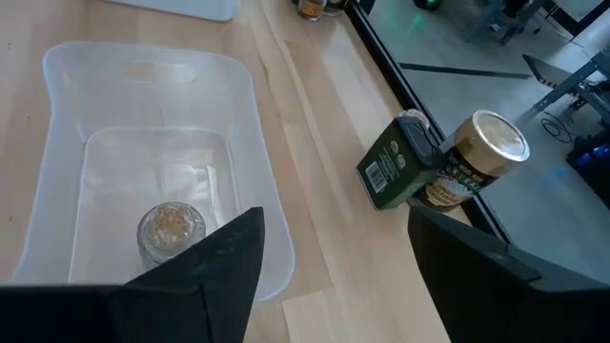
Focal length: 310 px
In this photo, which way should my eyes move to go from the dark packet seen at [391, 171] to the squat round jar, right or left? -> left
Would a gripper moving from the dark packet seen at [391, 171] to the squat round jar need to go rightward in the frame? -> no
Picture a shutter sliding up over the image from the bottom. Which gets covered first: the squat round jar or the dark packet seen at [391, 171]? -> the squat round jar
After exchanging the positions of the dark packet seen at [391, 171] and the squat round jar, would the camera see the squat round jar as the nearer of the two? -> no
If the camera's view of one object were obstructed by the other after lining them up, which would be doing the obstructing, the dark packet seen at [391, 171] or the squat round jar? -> the squat round jar
